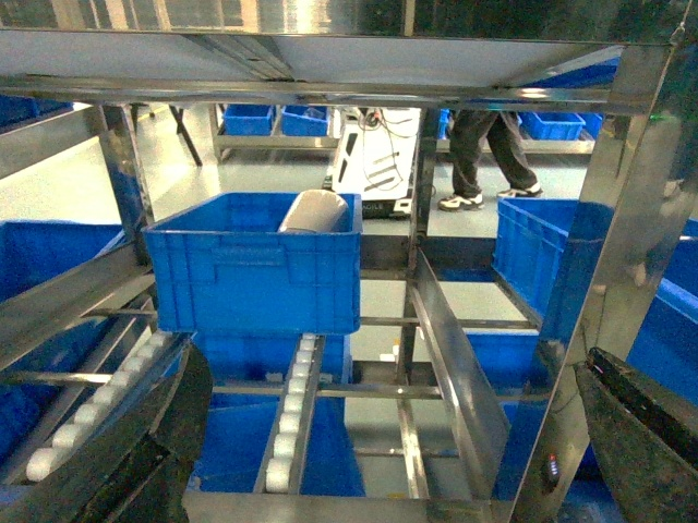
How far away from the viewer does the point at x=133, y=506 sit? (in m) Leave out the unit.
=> 0.075
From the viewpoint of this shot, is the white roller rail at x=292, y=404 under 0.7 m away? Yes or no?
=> yes
